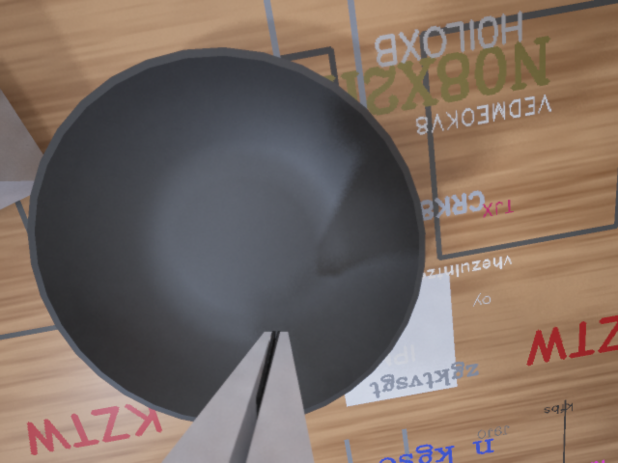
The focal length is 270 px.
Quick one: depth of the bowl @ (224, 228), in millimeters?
about 147 mm
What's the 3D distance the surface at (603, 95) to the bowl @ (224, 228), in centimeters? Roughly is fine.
about 22 cm
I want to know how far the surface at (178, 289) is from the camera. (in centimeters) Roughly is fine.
about 15 cm
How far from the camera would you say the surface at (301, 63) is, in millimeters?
about 135 mm
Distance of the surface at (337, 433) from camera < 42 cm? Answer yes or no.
yes
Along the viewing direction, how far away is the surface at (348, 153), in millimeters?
about 128 mm
